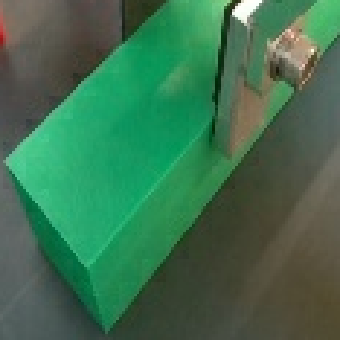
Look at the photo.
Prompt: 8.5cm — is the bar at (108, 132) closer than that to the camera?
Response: No

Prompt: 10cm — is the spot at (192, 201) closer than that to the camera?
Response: No

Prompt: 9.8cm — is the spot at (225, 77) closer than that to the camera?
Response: No

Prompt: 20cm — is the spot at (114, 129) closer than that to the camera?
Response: Yes

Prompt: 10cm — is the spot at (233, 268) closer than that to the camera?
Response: No

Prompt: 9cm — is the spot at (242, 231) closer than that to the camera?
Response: No

